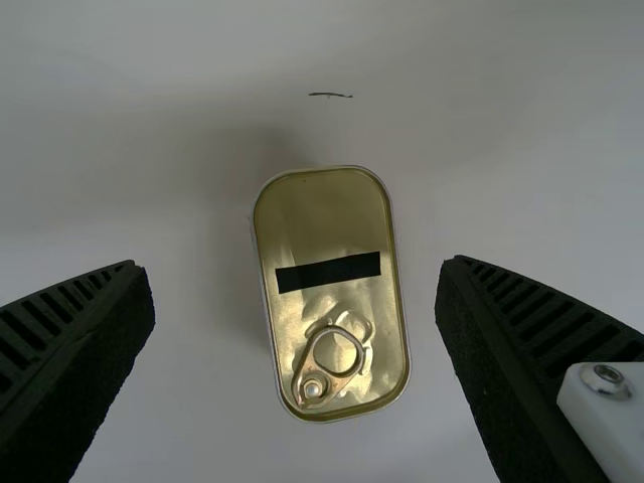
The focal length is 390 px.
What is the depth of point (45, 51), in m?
0.170
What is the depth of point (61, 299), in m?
0.093
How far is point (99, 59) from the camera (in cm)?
17.5
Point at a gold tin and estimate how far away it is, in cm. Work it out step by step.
Location: (323, 225)
Edge pixels: (316, 170), (347, 417)
Size in the image = √((347 - 316)² + (417 - 170)²) = 249 px
Real size ≈ 9.5 cm
Distance from the camera = focal length × real size / size in the image = 390 × 9.5 / 249 = 14.9 cm
